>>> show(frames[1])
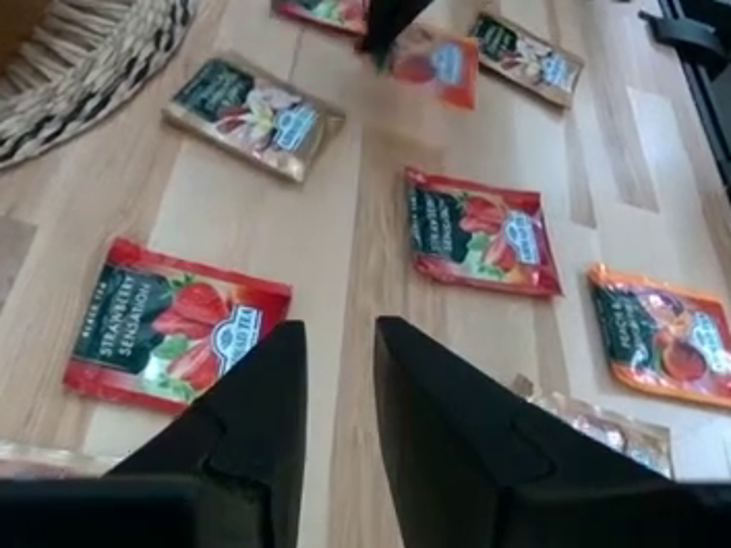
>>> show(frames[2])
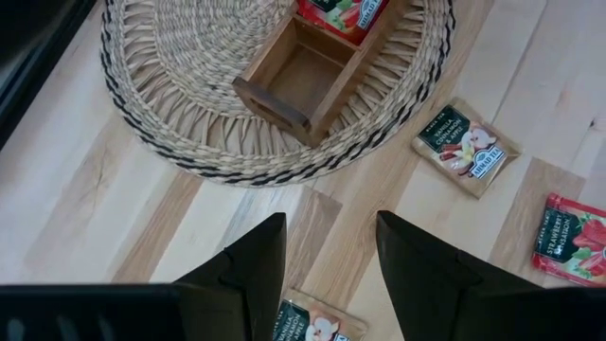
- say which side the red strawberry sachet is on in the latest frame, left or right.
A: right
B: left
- A
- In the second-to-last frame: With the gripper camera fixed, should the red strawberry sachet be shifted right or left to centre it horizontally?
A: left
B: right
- B
